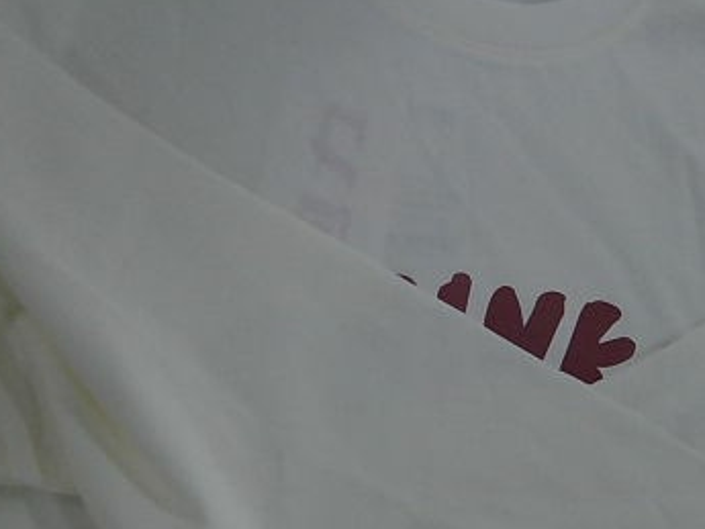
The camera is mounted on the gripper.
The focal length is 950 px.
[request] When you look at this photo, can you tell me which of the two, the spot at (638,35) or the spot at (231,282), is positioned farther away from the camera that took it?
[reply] The spot at (638,35).
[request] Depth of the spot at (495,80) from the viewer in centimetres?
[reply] Around 37.8 cm.
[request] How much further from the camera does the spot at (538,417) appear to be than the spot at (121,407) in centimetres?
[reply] Around 5.8 cm.
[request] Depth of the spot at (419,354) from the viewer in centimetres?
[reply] Around 32.9 cm.
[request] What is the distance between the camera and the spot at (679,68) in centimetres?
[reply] Around 42.7 cm.
